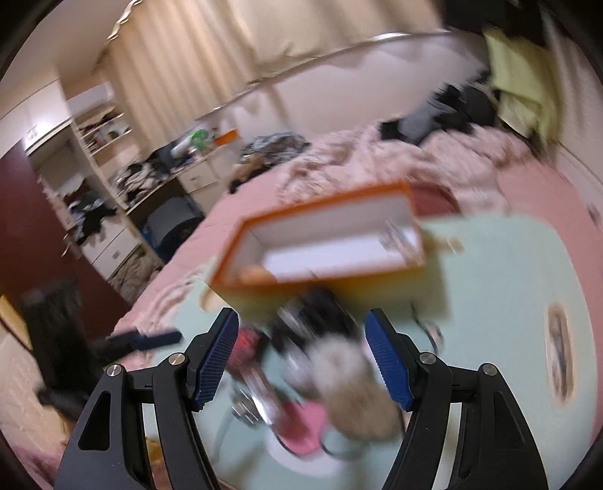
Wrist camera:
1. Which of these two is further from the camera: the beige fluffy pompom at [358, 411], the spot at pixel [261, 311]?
spot at pixel [261, 311]
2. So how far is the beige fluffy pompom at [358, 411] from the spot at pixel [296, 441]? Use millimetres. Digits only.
71
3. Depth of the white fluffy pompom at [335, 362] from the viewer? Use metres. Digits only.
0.17
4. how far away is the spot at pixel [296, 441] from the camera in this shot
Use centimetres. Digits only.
15
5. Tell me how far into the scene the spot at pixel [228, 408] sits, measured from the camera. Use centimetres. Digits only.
20
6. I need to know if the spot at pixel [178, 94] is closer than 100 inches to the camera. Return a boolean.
True
